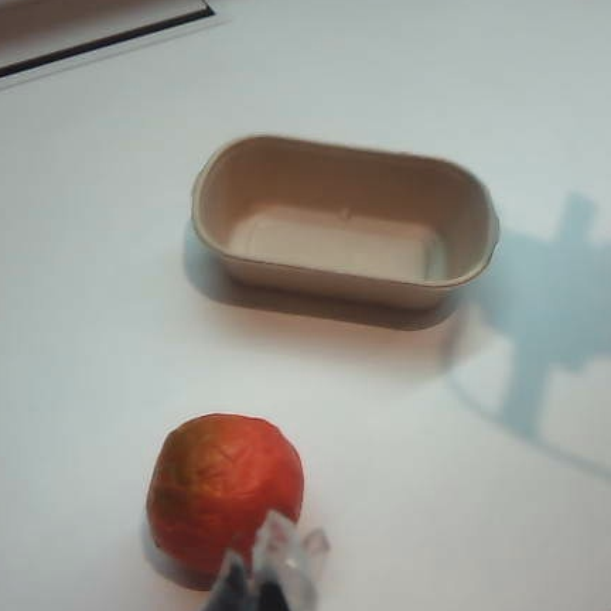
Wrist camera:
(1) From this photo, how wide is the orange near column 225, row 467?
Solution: 6.9 cm.
